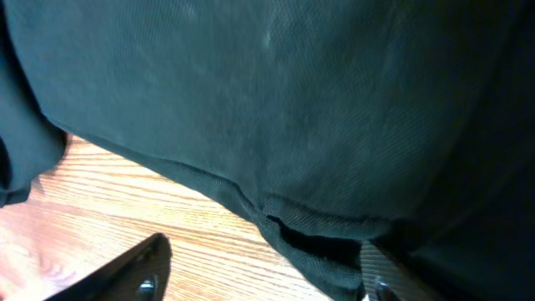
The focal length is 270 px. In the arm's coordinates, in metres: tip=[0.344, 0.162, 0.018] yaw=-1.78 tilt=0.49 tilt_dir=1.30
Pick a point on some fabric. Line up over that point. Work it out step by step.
Fabric: pixel (309, 107)
Going straight down, the gripper lands at: (282, 224)
Offset right in the picture ≈ 0.010 m
Offset up in the picture ≈ 0.049 m
Picture right, in the arm's axes = (cos(yaw), sin(yaw)) = (cos(-1.78), sin(-1.78)) = (-0.208, -0.978)
Picture up, in the arm's axes = (-sin(yaw), cos(yaw)) = (0.978, -0.208)
Move = offset right × picture right + offset up × picture up = 0.010 × (-0.208, -0.978) + 0.049 × (0.978, -0.208) = (0.046, -0.020) m
Goal = tip + move = (0.344, 0.162) + (0.046, -0.020) = (0.390, 0.142) m
Length of the move = √(0.046² + (-0.020)²) = 0.050 m
Lined up already (within 0.02 m)? 0.050 ≥ 0.02, so no
